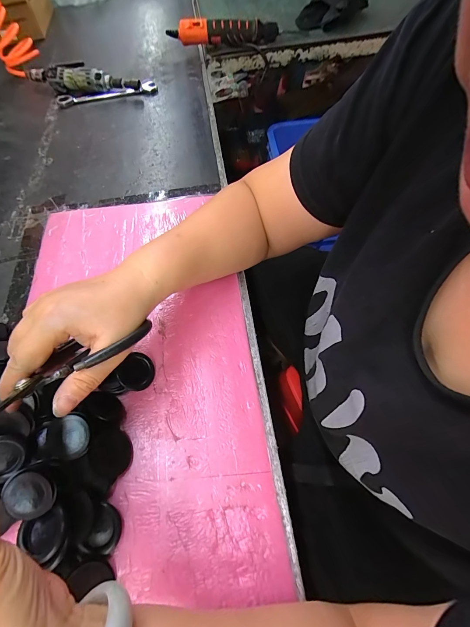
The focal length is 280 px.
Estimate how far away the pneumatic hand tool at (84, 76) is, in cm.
62.8
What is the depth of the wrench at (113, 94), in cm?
63.5
